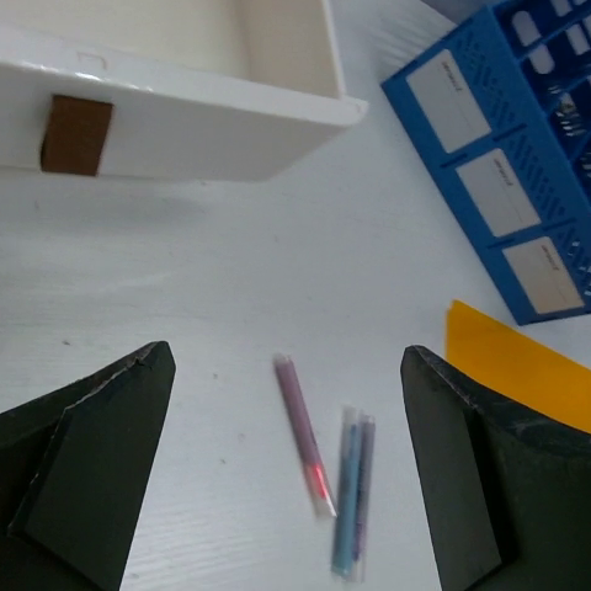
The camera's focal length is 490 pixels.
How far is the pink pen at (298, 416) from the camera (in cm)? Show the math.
Actual size ≈ 12.3 cm
Edges: (281, 355), (327, 516)
Size in pixels = √((327 - 281)² + (516 - 355)²) = 167 px
Distance from the camera = focal length · actual size / size in pixels = 490 · 12.3 / 167 = 36.1 cm
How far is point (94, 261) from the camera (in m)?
0.292
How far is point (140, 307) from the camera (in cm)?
30.3
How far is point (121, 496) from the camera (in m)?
0.111
